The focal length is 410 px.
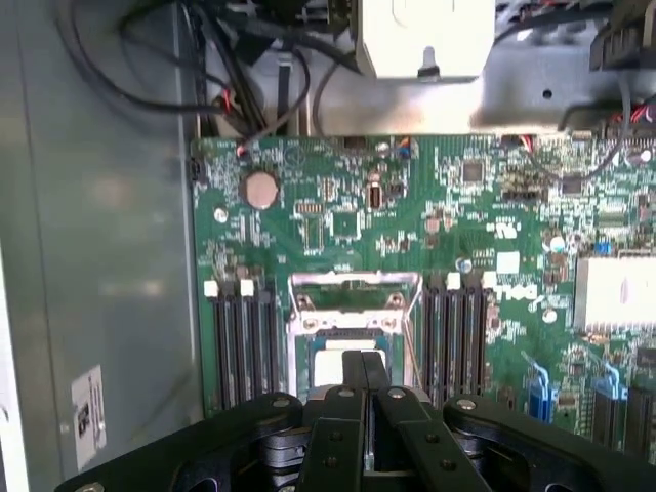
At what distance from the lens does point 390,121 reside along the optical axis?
9.48 inches

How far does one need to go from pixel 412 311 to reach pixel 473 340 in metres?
0.04

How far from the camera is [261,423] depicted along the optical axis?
9.4cm

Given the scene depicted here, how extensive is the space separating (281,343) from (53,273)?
0.14m

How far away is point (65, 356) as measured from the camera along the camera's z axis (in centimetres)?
12.4

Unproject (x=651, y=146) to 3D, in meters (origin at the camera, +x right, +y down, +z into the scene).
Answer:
(0.182, -0.059, 0.224)

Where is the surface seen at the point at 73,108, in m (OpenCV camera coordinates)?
(-0.082, -0.046, 0.129)

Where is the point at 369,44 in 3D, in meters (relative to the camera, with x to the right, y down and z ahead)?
(0.015, -0.074, 0.144)

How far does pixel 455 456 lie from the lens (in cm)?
7.7

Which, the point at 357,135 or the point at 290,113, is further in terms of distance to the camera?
the point at 357,135

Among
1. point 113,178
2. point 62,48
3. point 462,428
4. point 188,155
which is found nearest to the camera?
point 462,428

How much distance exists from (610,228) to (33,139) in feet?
0.91

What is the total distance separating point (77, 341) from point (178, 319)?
89 millimetres

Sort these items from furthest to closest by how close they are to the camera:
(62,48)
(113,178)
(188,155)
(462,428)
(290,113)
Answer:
1. (188,155)
2. (290,113)
3. (113,178)
4. (62,48)
5. (462,428)

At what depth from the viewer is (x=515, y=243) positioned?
0.771 ft

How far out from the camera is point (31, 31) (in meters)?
0.11

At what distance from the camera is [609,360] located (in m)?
0.24

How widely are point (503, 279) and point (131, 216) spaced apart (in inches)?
7.93

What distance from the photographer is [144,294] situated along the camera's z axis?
17.9cm

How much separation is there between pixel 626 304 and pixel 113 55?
287 millimetres

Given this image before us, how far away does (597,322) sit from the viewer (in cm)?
23.3

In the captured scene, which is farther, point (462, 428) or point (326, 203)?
point (326, 203)

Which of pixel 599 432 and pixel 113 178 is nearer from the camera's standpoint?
pixel 113 178
